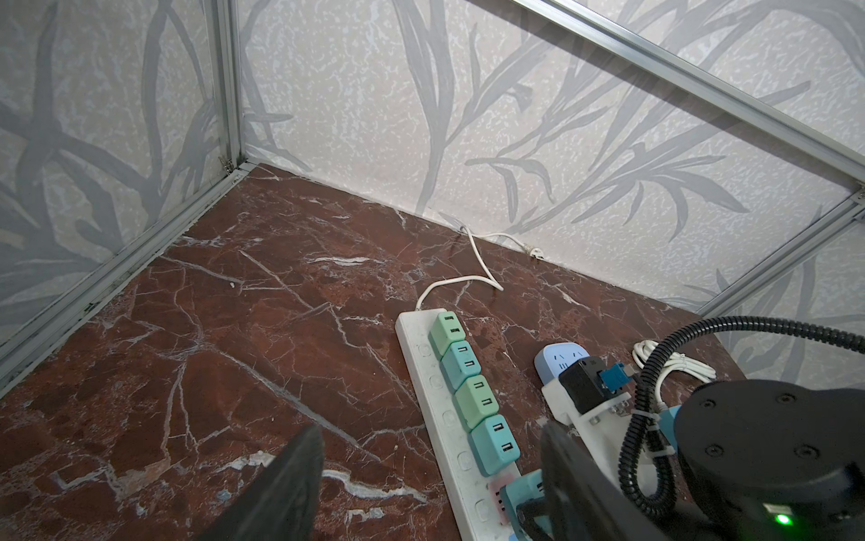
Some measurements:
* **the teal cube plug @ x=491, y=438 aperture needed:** 4.5 cm
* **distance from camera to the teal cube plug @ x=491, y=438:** 29.9 cm
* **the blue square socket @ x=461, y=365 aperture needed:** 4.4 cm
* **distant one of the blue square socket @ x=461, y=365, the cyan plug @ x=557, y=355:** The cyan plug
